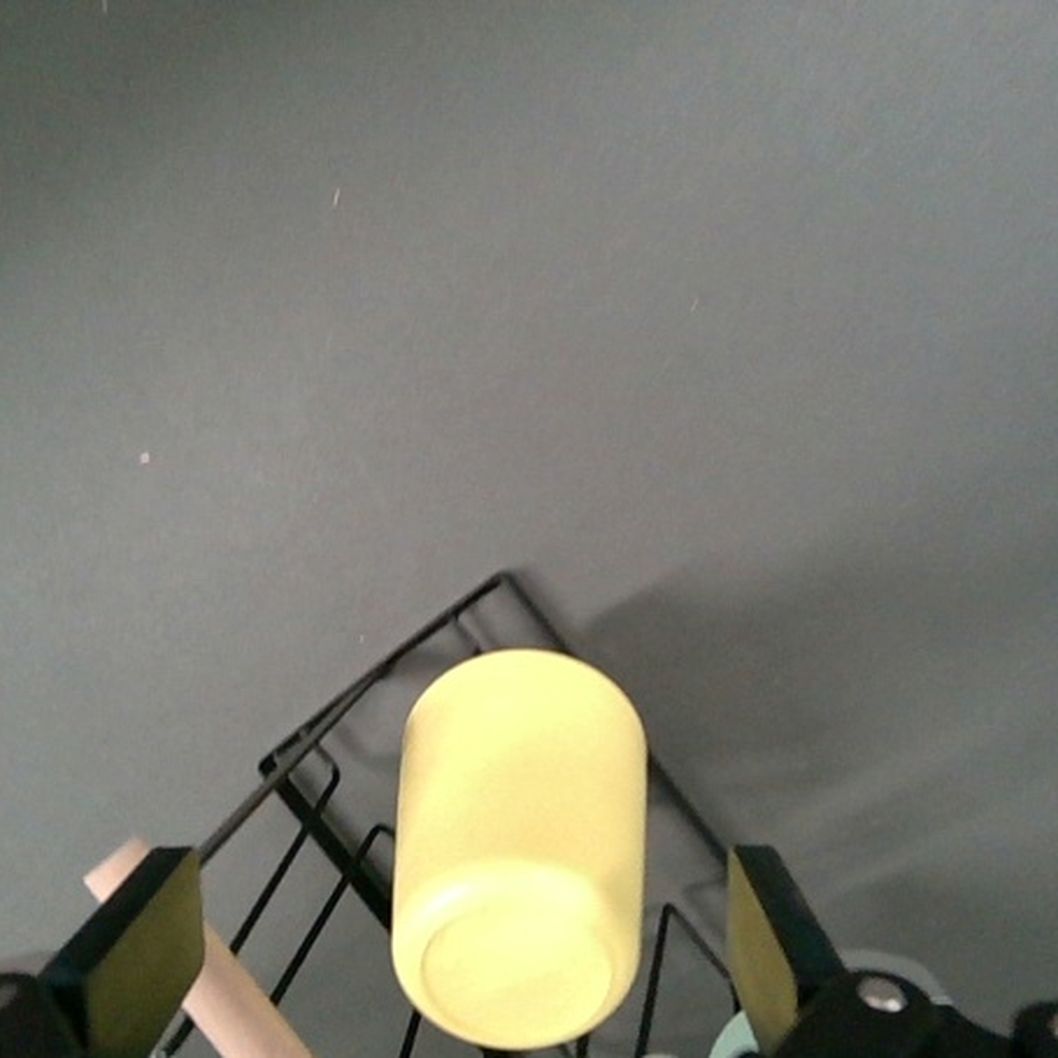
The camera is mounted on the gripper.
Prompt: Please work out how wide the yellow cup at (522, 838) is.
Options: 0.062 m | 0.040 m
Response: 0.062 m

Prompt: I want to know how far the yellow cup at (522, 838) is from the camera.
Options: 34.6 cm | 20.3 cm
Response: 20.3 cm

